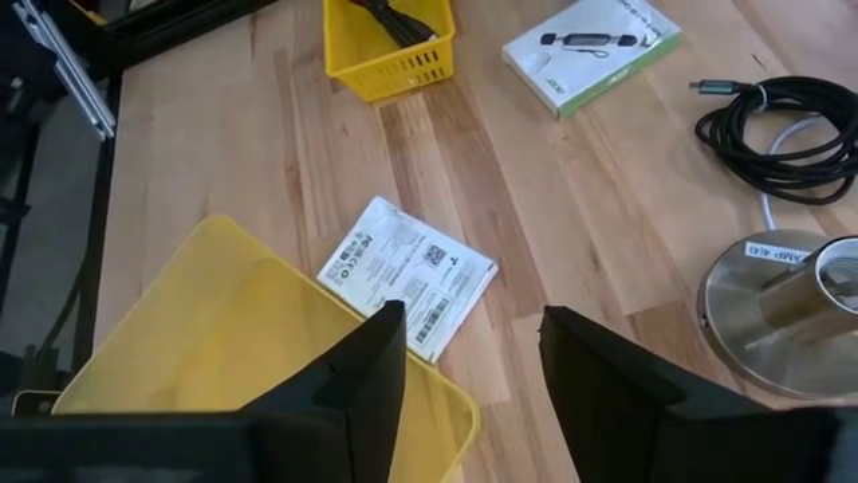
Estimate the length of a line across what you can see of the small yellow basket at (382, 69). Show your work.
Physical size ≈ 11.2 cm
Edge pixels: (326, 50), (452, 50)
Size in pixels = 452 - 326 = 126 px
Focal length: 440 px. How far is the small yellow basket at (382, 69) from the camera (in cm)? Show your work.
Depth = focal length * physical size / size in pixels = 440 * 11.2 / 126 = 39.1 cm
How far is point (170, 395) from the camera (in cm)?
36.0
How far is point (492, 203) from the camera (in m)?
0.35
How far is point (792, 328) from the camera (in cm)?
23.6
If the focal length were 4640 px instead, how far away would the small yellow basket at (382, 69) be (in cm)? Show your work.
Depth = focal length * physical size / size in pixels = 4640 * 11.2 / 126 = 412.4 cm
